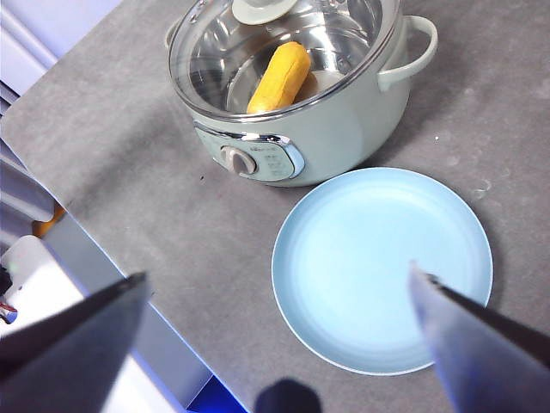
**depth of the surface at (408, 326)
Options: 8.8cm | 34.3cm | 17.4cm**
34.3cm

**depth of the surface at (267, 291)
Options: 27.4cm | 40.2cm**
40.2cm

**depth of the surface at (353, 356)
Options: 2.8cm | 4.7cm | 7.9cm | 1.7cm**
7.9cm

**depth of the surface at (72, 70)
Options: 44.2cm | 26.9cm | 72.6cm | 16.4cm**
72.6cm

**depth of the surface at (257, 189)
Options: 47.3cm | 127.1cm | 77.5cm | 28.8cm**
47.3cm

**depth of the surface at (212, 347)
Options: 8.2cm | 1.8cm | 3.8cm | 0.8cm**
8.2cm

